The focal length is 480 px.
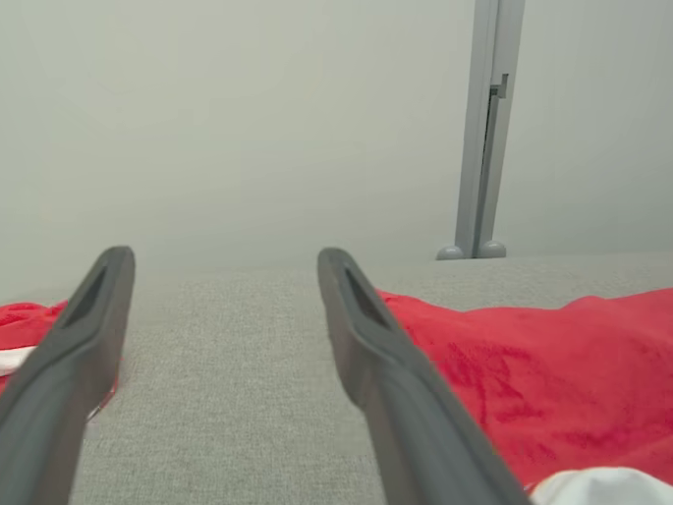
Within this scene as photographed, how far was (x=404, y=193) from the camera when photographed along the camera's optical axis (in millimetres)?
777

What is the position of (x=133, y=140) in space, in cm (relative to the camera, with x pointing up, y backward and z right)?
(17.5, -69.7, -31.2)

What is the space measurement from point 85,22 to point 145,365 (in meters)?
0.540

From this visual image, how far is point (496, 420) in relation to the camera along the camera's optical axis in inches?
11.48

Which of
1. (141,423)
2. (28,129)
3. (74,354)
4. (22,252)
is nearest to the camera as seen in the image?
(74,354)

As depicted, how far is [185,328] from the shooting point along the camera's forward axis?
39.0 centimetres

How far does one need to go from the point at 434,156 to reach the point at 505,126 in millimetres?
109

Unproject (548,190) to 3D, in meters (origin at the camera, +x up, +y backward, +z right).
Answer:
(0.098, -0.810, 0.321)

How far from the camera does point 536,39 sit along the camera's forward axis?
0.708 meters

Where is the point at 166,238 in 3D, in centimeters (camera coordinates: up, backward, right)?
(2.3, -77.4, -28.4)

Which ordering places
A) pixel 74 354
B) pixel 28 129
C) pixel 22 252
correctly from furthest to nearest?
1. pixel 22 252
2. pixel 28 129
3. pixel 74 354

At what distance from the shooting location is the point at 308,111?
707 mm

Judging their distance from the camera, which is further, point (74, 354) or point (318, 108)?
point (318, 108)

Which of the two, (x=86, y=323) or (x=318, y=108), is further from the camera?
(x=318, y=108)

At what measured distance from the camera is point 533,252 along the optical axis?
85.7cm

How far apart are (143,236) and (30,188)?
0.204m

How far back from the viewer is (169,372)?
13.22 inches

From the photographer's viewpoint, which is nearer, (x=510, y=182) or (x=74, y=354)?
(x=74, y=354)

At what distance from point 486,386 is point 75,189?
68.3cm

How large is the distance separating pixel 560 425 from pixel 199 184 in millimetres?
596

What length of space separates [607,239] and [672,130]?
7.20 inches

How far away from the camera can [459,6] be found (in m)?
0.668

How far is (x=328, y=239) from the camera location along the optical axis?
0.796 meters
